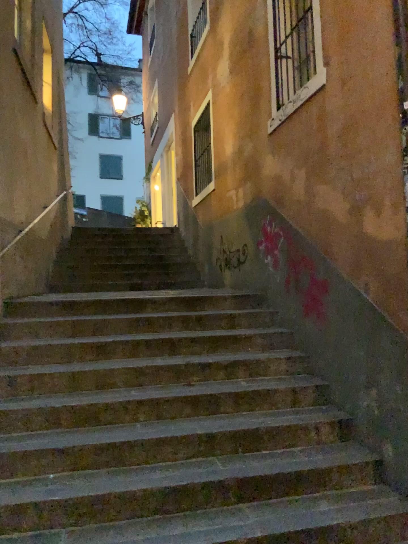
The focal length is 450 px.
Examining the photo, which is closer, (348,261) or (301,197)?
(348,261)

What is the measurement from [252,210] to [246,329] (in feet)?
4.77

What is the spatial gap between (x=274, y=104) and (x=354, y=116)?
1.55 meters

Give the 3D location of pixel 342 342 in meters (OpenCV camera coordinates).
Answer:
(0.96, 0.53, 3.13)

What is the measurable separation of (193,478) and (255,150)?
3.45 metres

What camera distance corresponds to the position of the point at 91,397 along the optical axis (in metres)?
3.06

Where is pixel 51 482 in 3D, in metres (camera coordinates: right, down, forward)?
(-0.84, 1.19, 2.49)

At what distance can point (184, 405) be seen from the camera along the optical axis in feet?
10.2

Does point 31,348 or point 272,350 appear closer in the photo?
point 31,348

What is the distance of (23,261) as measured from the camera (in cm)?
460

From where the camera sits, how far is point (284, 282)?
407cm

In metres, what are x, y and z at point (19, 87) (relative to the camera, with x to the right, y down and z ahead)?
(-1.86, -1.81, 4.56)

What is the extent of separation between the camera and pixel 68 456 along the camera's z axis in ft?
8.61

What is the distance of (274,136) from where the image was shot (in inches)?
171

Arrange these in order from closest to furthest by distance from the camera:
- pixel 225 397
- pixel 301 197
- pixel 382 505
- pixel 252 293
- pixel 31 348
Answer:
pixel 382 505, pixel 225 397, pixel 31 348, pixel 301 197, pixel 252 293

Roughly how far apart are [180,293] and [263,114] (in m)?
2.05

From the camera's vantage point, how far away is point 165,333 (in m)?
3.83

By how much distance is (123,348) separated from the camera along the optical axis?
3572 millimetres

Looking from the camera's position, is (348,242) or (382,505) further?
(348,242)

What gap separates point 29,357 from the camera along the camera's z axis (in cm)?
338

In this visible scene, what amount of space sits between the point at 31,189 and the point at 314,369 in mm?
3415

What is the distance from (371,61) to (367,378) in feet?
6.49

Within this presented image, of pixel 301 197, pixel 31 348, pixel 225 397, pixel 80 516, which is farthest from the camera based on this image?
pixel 301 197
